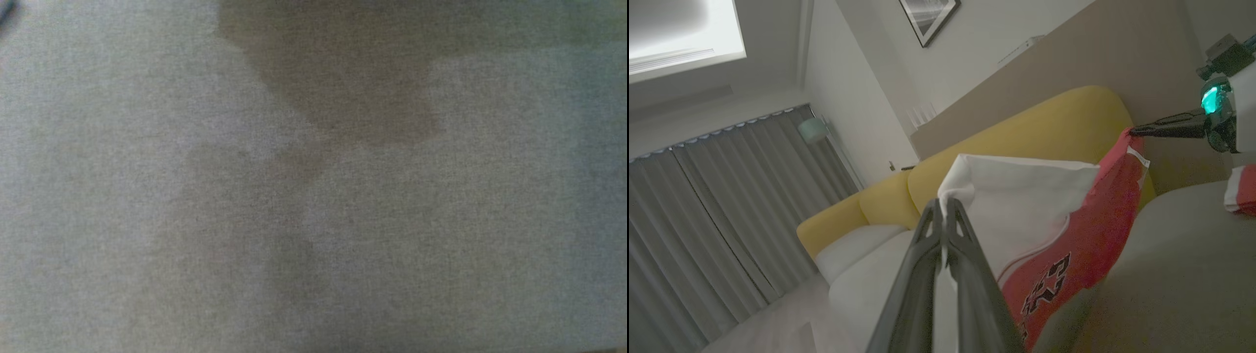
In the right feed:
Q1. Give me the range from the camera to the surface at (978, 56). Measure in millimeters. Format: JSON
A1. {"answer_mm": 1348}

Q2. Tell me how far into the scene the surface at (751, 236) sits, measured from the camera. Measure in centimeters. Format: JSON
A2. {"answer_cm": 267.2}

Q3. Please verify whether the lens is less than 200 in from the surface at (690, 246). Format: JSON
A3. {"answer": true}

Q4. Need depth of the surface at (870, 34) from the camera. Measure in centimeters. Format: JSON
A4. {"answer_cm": 172.7}

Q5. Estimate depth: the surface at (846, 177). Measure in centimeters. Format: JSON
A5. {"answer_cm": 332.7}

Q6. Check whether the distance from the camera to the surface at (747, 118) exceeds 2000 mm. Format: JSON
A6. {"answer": true}

